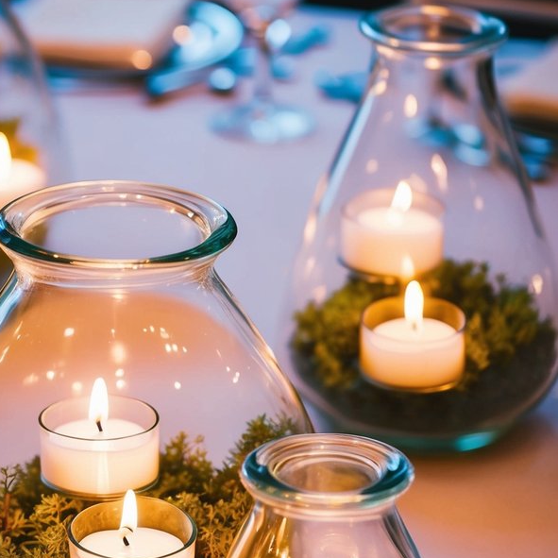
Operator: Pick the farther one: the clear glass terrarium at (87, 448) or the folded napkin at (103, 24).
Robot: It's the folded napkin.
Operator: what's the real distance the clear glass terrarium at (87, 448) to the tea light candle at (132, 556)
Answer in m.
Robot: Approximately 0.048 metres.
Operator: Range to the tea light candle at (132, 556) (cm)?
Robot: It's about 67.2 centimetres away.
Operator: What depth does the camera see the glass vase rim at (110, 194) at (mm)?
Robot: Roughly 734 millimetres.
